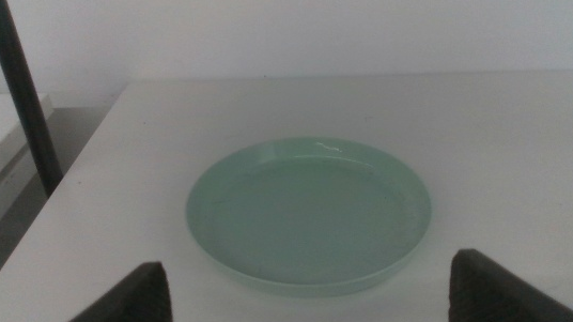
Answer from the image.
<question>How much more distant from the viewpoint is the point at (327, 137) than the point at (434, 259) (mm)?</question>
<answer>125 millimeters</answer>
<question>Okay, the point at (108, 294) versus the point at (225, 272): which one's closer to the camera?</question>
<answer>the point at (108, 294)</answer>
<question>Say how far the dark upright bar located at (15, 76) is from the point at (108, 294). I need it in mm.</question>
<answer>358 millimeters</answer>
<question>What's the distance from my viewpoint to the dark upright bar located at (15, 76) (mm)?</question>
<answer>394 millimeters</answer>
